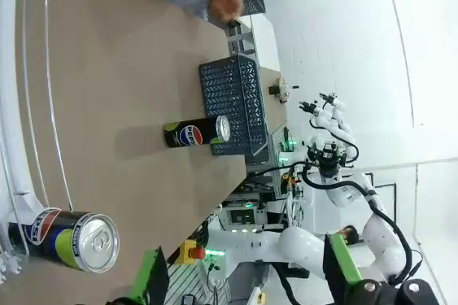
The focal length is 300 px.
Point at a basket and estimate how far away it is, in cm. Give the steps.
Pixel: (230, 85)
Endpoints: (226, 58), (241, 154)
Apparent size = sqrt((241 - 226)**2 + (154 - 58)**2) = 97 px
Physical size ~ 27.2 cm
Distance from the camera = focal length * physical size / apparent size = 300 * 27.2 / 97 = 84.1 cm
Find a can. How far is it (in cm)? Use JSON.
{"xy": [79, 240], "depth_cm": 22.1}
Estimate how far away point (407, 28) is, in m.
3.281
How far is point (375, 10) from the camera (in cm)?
340.3
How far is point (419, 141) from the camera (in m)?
3.528
